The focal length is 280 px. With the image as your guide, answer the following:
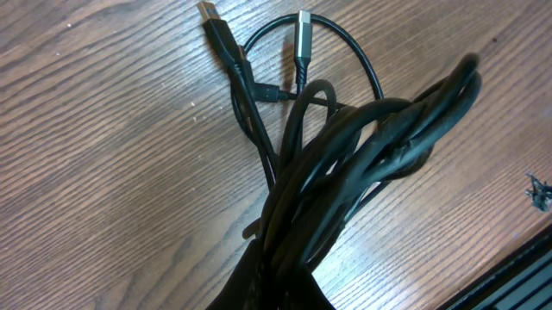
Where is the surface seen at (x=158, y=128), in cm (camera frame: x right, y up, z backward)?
(-8.3, 1.9, -19.6)

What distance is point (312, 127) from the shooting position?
21.5cm

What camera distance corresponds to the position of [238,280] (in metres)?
0.066

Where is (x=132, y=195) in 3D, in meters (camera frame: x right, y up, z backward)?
(-0.104, -0.029, -0.200)

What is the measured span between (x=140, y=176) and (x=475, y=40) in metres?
0.285

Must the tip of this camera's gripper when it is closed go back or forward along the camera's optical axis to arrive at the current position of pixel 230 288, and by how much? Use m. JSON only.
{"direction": "back", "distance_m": 0.033}

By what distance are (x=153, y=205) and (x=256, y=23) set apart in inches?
5.91

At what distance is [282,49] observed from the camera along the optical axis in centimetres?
20.2

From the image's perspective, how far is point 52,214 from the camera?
0.193m

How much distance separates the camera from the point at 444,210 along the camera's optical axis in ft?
0.827

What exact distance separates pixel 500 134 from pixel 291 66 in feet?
0.659

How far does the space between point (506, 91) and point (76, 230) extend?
36.3 centimetres

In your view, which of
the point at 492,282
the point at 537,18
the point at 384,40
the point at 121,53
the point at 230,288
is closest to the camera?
the point at 230,288

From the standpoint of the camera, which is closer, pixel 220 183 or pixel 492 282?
pixel 220 183

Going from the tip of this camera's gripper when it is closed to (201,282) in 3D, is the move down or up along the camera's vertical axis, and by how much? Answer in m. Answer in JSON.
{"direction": "down", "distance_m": 0.067}

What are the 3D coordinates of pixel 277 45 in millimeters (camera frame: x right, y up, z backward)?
(0, 79, -201)

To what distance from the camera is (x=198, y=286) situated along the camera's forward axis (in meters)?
0.222

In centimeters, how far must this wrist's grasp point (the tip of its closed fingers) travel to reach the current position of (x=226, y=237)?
13.3

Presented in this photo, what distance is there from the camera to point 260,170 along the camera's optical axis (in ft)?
0.704

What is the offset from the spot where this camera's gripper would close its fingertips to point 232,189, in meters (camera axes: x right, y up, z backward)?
(-0.033, 0.008, -0.118)

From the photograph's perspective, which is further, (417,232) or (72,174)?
(417,232)

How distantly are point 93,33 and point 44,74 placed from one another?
0.134 feet

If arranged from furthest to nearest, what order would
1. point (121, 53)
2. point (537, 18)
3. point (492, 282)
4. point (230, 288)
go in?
point (492, 282)
point (537, 18)
point (121, 53)
point (230, 288)

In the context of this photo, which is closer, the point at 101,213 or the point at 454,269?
the point at 101,213

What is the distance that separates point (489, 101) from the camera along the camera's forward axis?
241mm

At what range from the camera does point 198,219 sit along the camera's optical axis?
0.212m

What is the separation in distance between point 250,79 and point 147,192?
0.109 metres
